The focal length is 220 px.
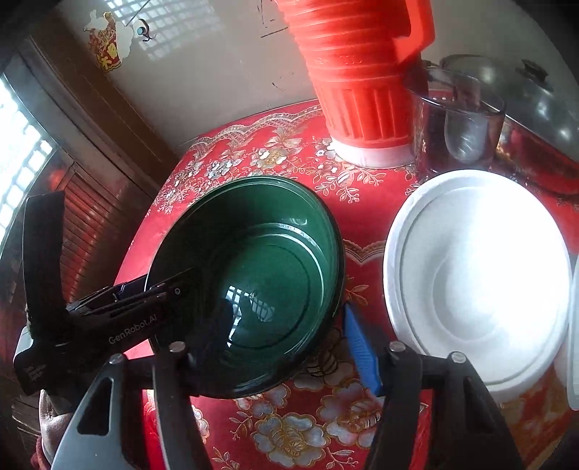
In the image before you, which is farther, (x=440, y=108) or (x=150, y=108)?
(x=150, y=108)

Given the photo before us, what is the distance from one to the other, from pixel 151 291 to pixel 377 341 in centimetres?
13.8

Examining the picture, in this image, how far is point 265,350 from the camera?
172 mm

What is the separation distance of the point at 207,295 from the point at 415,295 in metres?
0.189

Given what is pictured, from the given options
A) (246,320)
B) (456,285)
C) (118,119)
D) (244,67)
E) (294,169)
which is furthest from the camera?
(118,119)

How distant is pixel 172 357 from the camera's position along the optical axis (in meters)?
0.069

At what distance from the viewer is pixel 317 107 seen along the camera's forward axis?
338 millimetres

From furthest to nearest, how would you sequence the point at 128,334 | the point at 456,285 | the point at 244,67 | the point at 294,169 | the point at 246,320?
the point at 244,67, the point at 294,169, the point at 246,320, the point at 456,285, the point at 128,334

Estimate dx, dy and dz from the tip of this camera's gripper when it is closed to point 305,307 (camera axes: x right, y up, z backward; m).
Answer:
(0.014, -0.015, -0.049)

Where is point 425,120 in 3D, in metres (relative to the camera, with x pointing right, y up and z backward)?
(0.103, 0.092, -0.123)

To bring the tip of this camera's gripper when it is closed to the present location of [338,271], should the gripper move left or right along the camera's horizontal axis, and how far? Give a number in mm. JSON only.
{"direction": "right", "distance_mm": 27}

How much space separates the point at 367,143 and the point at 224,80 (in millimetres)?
361

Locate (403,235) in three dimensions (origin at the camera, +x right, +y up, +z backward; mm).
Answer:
(70, 5, -122)

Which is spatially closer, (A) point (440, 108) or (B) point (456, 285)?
(A) point (440, 108)

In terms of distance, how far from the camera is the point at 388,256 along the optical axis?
0.382 feet

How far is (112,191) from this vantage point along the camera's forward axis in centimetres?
47.8

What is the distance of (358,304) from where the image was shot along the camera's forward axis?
164 mm

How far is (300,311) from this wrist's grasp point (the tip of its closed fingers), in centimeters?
5.4

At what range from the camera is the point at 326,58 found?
13.7 cm

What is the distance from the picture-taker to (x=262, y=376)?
10.4cm

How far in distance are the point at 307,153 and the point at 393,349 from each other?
262 mm

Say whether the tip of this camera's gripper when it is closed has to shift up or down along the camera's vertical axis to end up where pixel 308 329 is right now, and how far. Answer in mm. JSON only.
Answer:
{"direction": "down", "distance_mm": 30}

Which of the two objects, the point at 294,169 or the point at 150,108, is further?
the point at 150,108

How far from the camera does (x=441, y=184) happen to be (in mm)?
122

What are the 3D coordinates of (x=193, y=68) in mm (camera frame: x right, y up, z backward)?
(-200, 378, -333)

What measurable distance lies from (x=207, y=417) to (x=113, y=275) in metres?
0.554

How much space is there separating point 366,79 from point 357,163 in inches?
4.07
